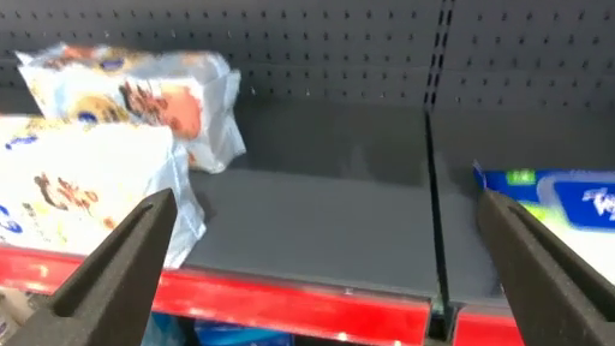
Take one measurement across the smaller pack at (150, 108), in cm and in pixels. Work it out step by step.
Physical size ≈ 21.2 cm
Edge pixels: (36, 102), (232, 113)
Apparent size = sqrt((232 - 36)^2 + (113 - 102)^2) = 196 px
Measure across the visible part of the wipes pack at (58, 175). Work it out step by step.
Physical size ≈ 10.6 cm
Edge pixels: (49, 249), (65, 121)
Apparent size = sqrt((65 - 49)^2 + (249 - 121)^2) = 129 px
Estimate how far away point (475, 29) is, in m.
0.430
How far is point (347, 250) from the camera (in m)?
0.340
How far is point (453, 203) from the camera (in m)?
0.376
